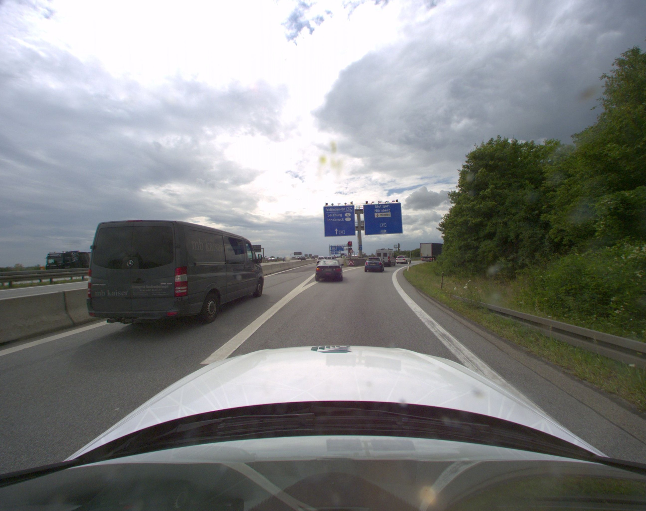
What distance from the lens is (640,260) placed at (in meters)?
5.36

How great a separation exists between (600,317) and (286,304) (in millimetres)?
8117

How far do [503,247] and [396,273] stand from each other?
30.5 ft

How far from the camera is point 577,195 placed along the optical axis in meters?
9.89

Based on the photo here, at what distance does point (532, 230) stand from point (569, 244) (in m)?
1.45

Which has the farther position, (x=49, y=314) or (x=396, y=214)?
(x=396, y=214)

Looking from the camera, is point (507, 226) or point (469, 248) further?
point (469, 248)

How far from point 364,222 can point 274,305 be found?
127 ft

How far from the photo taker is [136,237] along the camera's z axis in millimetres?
3749

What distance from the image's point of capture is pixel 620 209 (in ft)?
22.6

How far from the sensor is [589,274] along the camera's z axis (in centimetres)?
622

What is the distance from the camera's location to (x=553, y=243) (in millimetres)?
11502

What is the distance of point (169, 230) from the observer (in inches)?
177

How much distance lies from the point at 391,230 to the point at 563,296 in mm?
38676

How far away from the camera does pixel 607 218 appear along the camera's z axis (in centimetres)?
695

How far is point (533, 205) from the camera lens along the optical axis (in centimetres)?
1220

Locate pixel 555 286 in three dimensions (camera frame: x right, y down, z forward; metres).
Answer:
(6.63, 0.93, 7.04)

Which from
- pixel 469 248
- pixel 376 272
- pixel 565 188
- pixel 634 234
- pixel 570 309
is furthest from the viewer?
pixel 376 272

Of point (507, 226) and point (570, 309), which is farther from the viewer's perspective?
point (507, 226)

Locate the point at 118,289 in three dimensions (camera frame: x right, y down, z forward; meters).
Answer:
(-3.10, 0.51, 3.58)

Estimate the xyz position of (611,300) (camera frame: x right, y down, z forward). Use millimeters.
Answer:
(6855, 1105, 5825)

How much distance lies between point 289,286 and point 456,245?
11.8 m

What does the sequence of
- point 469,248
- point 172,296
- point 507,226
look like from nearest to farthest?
point 172,296 → point 507,226 → point 469,248
